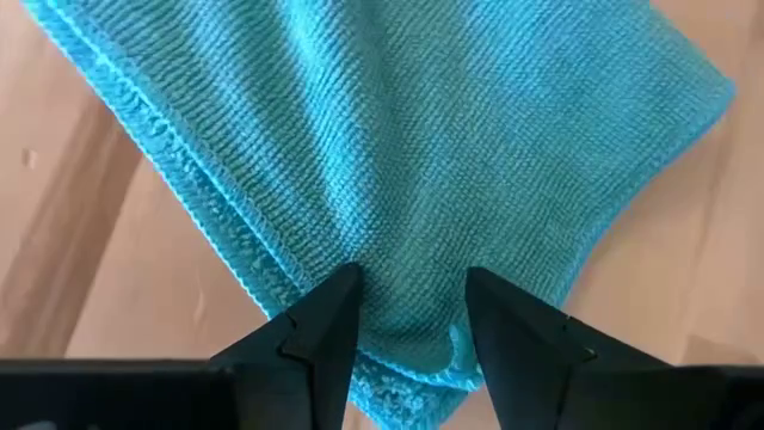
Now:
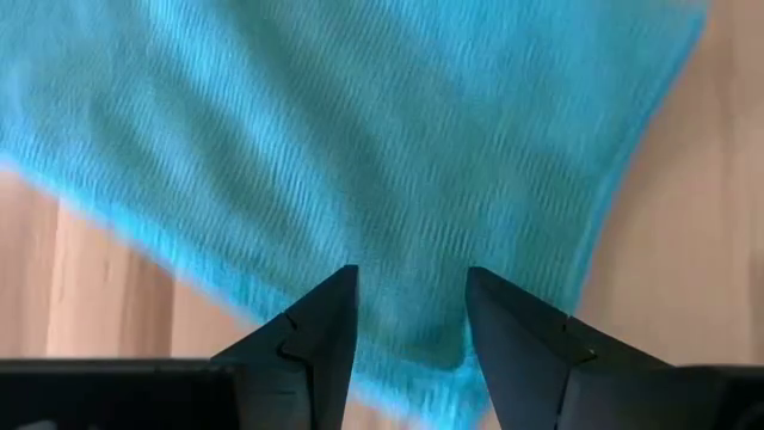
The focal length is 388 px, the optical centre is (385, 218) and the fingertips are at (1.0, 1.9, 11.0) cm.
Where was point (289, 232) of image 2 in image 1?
[305, 171]
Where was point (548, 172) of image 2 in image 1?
[560, 193]
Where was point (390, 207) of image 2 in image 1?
[408, 186]
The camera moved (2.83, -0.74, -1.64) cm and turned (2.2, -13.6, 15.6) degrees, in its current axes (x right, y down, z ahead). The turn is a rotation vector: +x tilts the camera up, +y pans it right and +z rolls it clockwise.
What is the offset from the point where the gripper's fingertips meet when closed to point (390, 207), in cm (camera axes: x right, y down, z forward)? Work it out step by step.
In image 1: (408, 186)
Lens distortion: small
With the camera's turn undone = (408, 186) rotated by (-2.2, 13.6, -15.6) degrees = (494, 182)
Parallax in x = 494 - 390 = 104 px
Pixels from centre = 494 - 385 = 109 px
Depth = (focal length · move right - pixels from centre · move ahead) / parallax = (388 · 2.83 - 109 · (-1.64)) / 104 = (1098.04 - (-178.76)) / 104 = 1276.8 / 104 = 12.3 cm
Right of the camera = (x - centre x) · depth / focal length = (390 - 385) · 12.3 / 388 = 0.2 cm
Down from the camera = (y - centre y) · depth / focal length = (207 - 218) · 12.3 / 388 = -0.3 cm
From the fingertips = (right, down, depth) - fingertips = (0.2, -0.3, 12.3) - (1.0, 1.9, 11.0) = (-0.8, -2.2, 1.3) cm
Between the fingers? no
